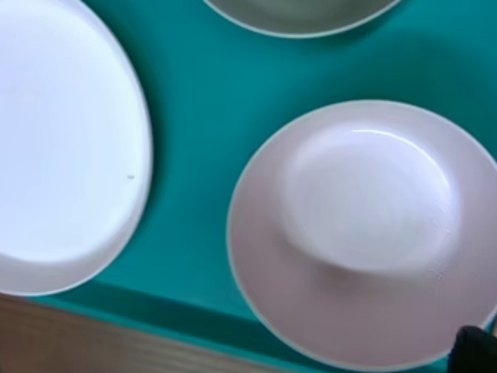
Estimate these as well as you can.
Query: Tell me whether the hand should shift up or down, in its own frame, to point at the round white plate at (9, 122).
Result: down
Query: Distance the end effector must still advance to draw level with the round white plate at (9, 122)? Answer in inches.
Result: 8.4 in
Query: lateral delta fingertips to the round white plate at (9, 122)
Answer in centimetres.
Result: left: 13.5 cm
